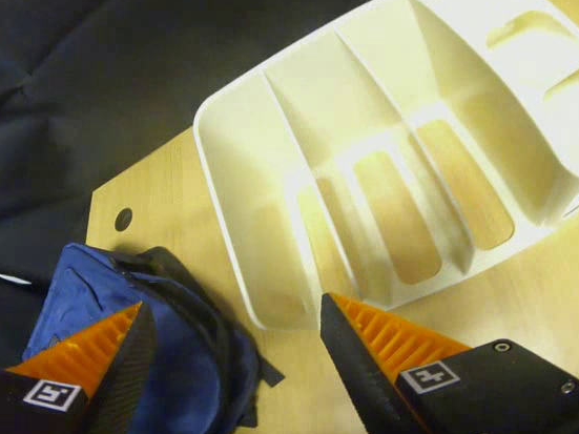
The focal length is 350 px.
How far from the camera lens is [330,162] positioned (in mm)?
430

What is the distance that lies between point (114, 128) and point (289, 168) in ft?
1.069

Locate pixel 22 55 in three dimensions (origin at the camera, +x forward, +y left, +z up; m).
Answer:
(0.310, 0.345, 0.245)

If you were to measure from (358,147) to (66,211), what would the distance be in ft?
2.254

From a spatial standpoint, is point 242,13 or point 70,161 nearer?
point 242,13

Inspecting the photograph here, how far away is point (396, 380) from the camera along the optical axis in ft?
0.297

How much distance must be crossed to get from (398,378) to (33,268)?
37.58 inches

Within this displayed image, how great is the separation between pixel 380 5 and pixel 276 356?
43.3 centimetres

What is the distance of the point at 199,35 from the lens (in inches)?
16.48

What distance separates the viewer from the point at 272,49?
496 millimetres

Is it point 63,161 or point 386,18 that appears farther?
point 63,161

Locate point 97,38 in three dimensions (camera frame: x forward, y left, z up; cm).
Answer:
(34.9, 24.3, 27.1)

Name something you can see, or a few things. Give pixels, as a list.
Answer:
- schoolbag (174, 374)
- bookshelf (416, 132)

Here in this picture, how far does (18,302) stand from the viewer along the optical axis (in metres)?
0.737

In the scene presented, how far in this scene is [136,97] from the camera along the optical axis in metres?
0.481

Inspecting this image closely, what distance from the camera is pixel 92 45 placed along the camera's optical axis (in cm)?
35.8

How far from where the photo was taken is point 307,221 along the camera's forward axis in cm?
43.0

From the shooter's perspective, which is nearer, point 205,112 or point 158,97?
point 205,112
